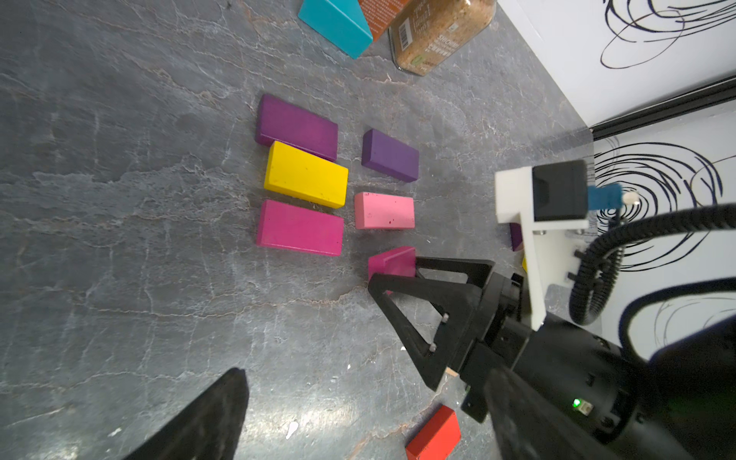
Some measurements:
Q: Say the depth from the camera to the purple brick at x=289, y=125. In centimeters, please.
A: Roughly 18.6 centimeters.
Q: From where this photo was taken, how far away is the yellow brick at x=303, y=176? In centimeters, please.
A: Roughly 18.8 centimeters.
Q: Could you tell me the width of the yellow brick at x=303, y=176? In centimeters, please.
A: Roughly 3.3 centimeters.
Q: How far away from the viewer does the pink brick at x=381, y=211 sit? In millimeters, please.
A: Roughly 229 millimeters.
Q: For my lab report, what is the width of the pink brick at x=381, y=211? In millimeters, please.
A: Roughly 29 millimeters.
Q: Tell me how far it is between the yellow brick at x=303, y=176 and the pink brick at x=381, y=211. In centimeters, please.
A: Roughly 7.6 centimeters.
